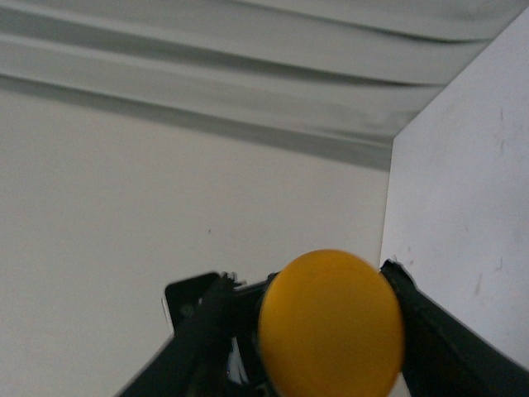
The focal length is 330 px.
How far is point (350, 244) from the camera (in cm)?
79.5
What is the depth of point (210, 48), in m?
0.57
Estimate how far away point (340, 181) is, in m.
0.82
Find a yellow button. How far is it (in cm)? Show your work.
Position in the image: (331, 327)
Endpoints: (259, 323), (402, 323)
Span in the image = 402 - 259 = 143 px
Real span ≈ 3.6 cm
Depth = focal length × real span / span in the image = 330 × 3.6 / 143 = 8.3 cm
